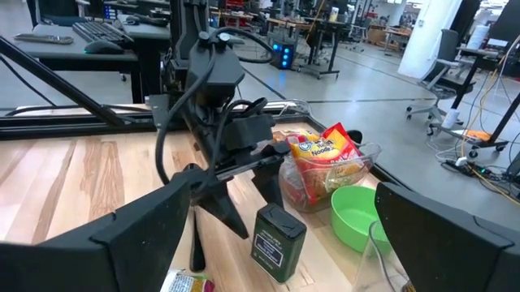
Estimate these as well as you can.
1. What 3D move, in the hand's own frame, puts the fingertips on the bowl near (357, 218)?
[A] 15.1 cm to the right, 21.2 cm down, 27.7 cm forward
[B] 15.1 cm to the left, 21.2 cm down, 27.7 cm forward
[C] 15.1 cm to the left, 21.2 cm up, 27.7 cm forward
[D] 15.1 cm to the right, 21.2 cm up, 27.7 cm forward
A
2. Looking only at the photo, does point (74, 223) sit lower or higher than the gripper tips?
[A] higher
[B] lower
B
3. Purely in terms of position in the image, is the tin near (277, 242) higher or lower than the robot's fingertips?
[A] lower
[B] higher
A
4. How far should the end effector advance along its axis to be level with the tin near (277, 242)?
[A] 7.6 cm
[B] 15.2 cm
B
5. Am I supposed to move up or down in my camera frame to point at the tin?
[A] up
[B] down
B
